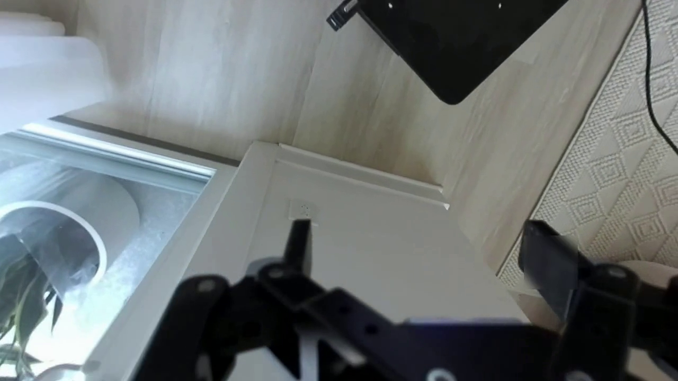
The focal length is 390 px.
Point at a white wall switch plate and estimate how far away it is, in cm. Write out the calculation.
Pixel: (302, 210)
Edge pixels: (289, 208), (317, 215)
Apparent span = sqrt((317 - 289)^2 + (215 - 208)^2) = 29 px
Real span: about 6.9 cm
Distance = focal length * real span / apparent span = 390 * 6.9 / 29 = 92.8 cm
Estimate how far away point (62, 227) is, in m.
1.19
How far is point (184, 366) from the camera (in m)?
0.08
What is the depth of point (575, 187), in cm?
148.6
